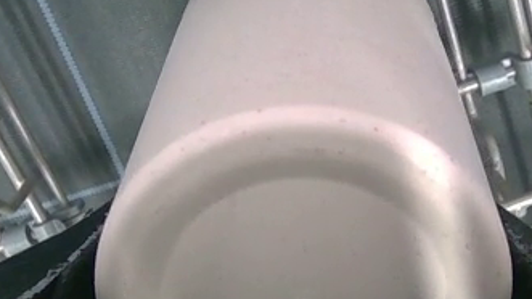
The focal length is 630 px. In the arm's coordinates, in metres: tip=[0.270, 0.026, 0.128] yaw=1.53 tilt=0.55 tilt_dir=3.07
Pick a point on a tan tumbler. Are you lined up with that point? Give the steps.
Tan tumbler: at (301, 256)
Going straight down, the gripper lands at: (307, 202)
Error right in the image ~ -0.001 m
Error up in the image ~ 0.017 m (as if seen from straight overhead; perspective puts the point's pixel below the landing spot)
Image right, in the arm's axes = (cos(yaw), sin(yaw)) = (cos(1.53), sin(1.53)) = (0.041, 0.999)
Image up, in the arm's axes = (-sin(yaw), cos(yaw)) = (-0.999, 0.041)
Move = error right * image right + error up * image up = -0.001 * (0.041, 0.999) + 0.017 * (-0.999, 0.041) = (-0.017, 0.000) m
New position = tip + move = (0.270, 0.026) + (-0.017, 0.000) = (0.253, 0.026) m
Distance to move = sqrt((-0.017)**2 + 0.000**2) = 0.017 m
Lined up (within 0.02 m)? 0.017 < 0.02, so yes
